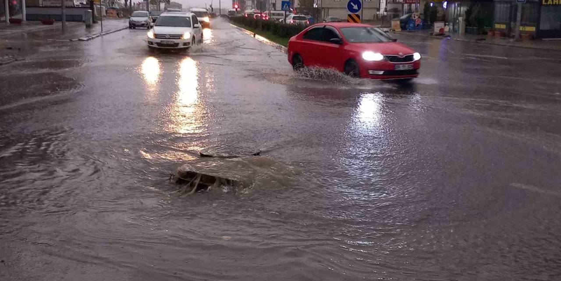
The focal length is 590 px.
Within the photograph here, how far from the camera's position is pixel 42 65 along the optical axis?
17422 millimetres

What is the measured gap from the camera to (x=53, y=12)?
5700 centimetres

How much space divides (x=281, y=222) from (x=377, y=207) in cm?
98

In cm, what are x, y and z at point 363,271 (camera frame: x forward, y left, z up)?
(425, -60, -94)

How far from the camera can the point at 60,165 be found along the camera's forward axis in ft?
22.0

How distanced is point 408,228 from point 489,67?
15227 mm

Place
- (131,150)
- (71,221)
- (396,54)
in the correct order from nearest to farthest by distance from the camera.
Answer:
(71,221)
(131,150)
(396,54)

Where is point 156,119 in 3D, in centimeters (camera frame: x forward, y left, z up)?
(928, 196, 33)

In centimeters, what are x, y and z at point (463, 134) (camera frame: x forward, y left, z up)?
(849, -265, 9)

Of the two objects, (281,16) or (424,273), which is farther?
(281,16)

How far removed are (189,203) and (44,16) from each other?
56890 mm

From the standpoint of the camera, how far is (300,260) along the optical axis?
4.40 m

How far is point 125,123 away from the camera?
8.96 m

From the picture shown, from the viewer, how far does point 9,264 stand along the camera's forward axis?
426cm

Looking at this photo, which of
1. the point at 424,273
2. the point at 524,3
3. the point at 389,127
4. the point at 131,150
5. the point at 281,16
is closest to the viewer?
the point at 424,273

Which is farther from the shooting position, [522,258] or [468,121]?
[468,121]

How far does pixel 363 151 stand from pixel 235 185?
84.6 inches

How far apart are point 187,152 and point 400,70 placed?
8186 millimetres

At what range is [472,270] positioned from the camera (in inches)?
168

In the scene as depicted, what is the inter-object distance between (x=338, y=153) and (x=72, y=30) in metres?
36.7

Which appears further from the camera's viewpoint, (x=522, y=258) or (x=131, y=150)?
(x=131, y=150)

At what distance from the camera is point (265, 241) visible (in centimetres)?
473

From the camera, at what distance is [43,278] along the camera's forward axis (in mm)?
4039
